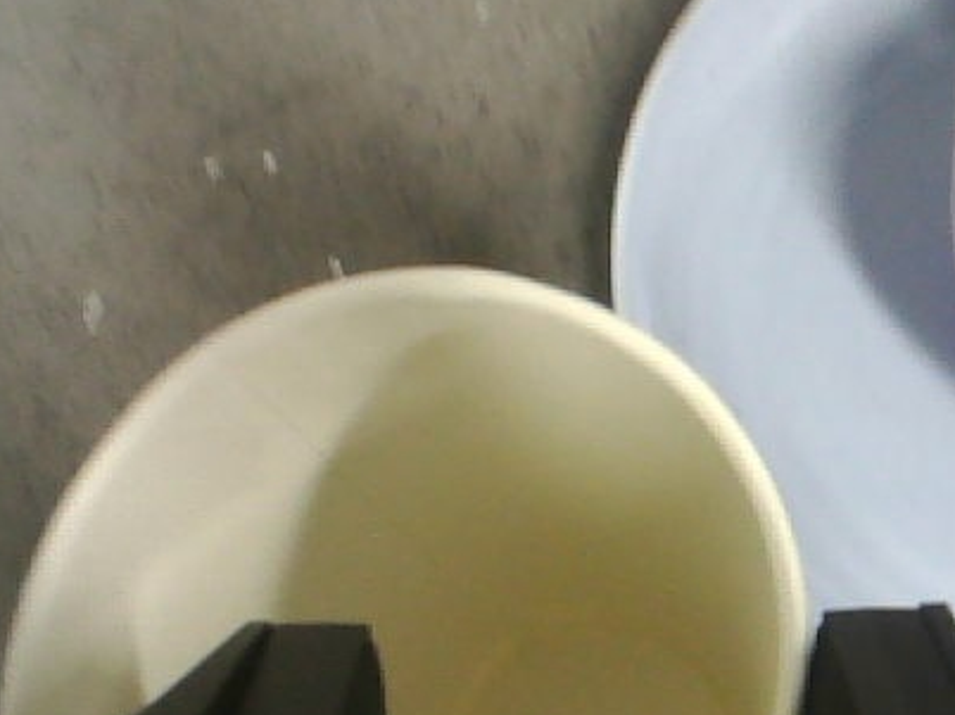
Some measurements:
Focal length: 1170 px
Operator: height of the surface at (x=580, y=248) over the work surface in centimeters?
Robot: 0.0 cm
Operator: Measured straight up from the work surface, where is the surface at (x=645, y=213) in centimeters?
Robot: 2.7 cm
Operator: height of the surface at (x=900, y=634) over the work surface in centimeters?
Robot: 14.7 cm
